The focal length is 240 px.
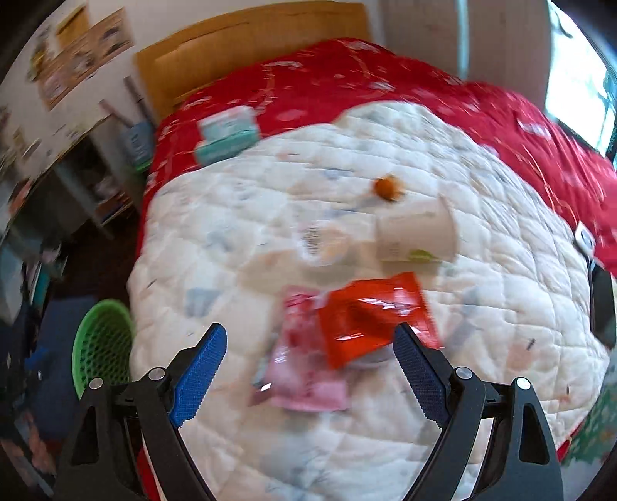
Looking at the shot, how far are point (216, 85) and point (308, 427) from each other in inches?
61.78

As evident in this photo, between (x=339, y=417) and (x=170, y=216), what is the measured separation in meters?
0.39

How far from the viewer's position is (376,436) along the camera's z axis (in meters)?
0.15

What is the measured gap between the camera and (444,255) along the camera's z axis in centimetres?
21.0

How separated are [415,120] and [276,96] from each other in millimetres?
591

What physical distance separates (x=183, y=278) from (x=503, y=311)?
36.5 centimetres

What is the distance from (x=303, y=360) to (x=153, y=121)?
1855 millimetres

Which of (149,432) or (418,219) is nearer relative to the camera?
(149,432)

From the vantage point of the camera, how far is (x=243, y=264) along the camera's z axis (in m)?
0.28

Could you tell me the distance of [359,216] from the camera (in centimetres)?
30.2

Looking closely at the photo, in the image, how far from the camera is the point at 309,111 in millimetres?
586

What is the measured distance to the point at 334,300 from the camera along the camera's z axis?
18.2 cm

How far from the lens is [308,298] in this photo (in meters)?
0.23

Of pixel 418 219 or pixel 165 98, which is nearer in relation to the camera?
pixel 418 219

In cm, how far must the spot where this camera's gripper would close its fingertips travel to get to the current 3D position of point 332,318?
5.1

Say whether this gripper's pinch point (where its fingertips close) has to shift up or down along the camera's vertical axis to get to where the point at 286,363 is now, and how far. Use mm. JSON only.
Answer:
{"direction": "down", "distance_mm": 44}

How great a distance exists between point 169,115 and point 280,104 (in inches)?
42.58

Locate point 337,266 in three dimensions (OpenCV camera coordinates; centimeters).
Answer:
(3.3, 0.4, 26.8)

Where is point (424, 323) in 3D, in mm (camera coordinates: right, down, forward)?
(93, 49, 169)

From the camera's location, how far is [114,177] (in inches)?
42.51

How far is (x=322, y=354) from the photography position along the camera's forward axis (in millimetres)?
193

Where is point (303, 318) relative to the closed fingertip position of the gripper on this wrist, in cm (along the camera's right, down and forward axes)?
(-0.5, 1.5, 8.4)

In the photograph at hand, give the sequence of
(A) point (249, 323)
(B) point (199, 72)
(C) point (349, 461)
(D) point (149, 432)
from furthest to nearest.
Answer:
(B) point (199, 72)
(A) point (249, 323)
(C) point (349, 461)
(D) point (149, 432)

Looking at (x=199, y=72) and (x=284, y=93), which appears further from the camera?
(x=199, y=72)

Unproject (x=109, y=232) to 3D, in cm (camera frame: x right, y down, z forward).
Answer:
(-140.7, -20.9, 124.0)

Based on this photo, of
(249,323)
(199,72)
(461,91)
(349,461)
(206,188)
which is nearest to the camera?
(349,461)

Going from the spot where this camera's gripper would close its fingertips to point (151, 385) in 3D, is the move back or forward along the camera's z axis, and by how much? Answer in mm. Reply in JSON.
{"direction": "back", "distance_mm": 70}
